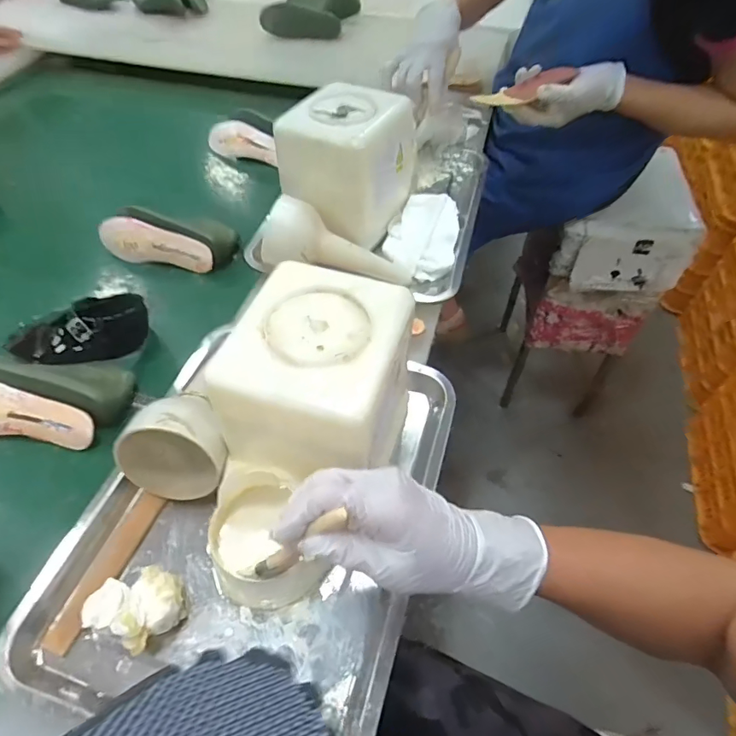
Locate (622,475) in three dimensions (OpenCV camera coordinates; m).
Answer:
(0.664, 0.280, 1.278)

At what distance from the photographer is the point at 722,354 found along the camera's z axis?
4.162ft

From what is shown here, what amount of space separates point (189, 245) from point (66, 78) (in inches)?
30.93

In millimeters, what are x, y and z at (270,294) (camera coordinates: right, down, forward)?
(-81, -60, 399)

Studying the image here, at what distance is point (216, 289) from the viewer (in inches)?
28.04

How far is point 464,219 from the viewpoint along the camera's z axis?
2.377ft

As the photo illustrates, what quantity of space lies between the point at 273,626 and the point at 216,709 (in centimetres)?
17.3

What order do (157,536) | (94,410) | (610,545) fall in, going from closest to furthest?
(610,545) → (157,536) → (94,410)

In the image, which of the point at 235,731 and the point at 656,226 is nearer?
the point at 235,731

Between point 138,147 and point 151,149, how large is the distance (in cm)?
2.8

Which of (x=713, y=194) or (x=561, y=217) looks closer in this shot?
(x=561, y=217)

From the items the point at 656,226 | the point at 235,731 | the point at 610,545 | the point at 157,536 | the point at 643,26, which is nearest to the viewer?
the point at 235,731

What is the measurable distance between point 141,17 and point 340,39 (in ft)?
1.78

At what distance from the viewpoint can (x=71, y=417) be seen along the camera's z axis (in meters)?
0.53

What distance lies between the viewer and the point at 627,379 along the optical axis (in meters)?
1.21

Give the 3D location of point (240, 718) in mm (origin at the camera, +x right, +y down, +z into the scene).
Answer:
(-58, 159, 216)

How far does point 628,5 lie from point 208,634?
3.101 feet

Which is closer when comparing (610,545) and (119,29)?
(610,545)

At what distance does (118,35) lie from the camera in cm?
123.9

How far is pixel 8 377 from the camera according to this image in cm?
52.3

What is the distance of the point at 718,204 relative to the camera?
5.235 ft

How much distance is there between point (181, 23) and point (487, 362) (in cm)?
126.8

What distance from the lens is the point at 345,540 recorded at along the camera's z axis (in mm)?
280
